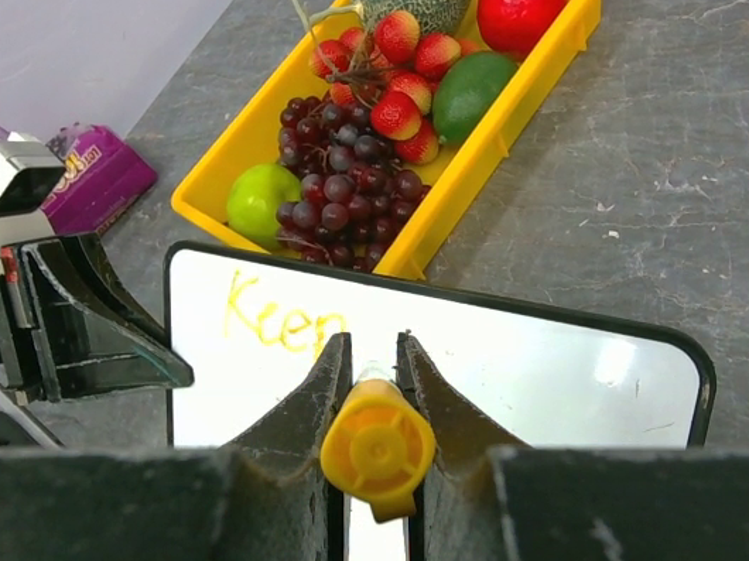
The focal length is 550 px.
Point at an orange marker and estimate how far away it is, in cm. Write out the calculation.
Pixel: (379, 448)
Edges: (347, 493), (415, 410)
Span in the image = sqrt((415 - 347)^2 + (493 - 410)^2) = 107 px
Actual span ≈ 1.5 cm
Depth = focal length * actual span / span in the image = 550 * 1.5 / 107 = 7.7 cm
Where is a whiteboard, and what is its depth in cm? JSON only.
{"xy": [541, 382], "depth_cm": 24.2}
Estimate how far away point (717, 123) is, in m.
0.405
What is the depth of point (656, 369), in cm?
21.9
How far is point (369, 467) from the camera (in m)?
0.076
